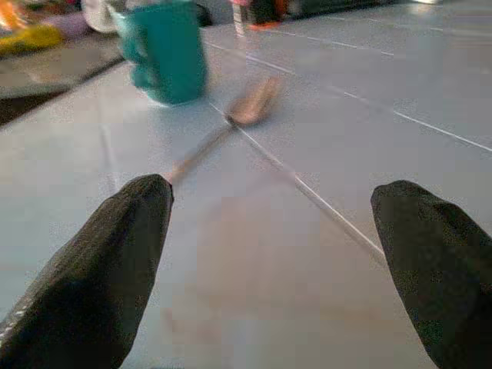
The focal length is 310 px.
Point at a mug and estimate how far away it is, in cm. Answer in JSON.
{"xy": [165, 50], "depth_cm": 29.2}
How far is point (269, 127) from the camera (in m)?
0.260
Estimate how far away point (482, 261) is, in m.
0.060
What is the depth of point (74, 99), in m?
0.442
